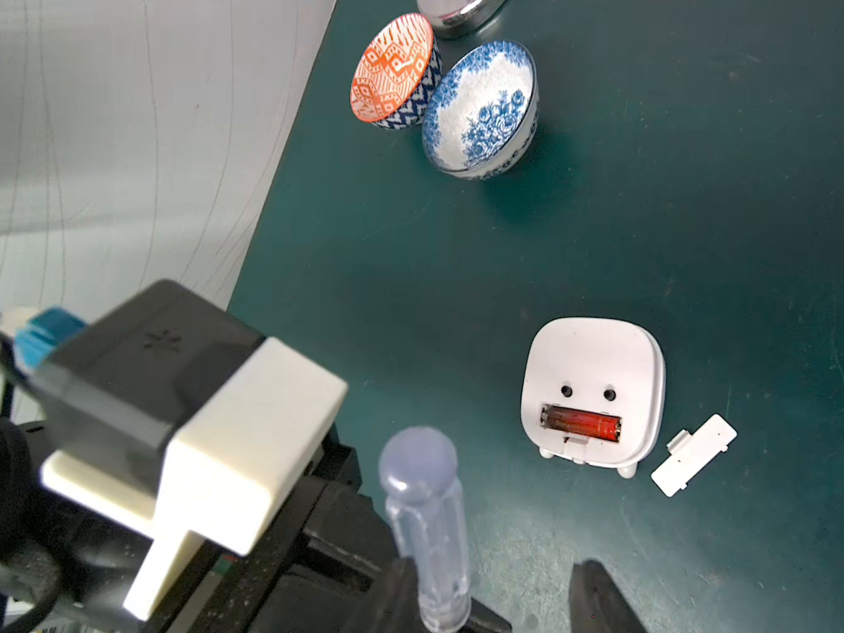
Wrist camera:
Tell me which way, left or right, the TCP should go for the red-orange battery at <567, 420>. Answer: From what I can see, right.
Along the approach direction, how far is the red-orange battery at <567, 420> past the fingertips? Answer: 17.1 centimetres from the fingertips.
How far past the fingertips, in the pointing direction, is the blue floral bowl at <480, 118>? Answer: Approx. 37.7 centimetres.
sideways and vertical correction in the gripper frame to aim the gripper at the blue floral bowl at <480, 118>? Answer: Go 0.5 centimetres to the left and 9.5 centimetres up.
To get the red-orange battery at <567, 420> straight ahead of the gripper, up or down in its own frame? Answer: Move the gripper down.
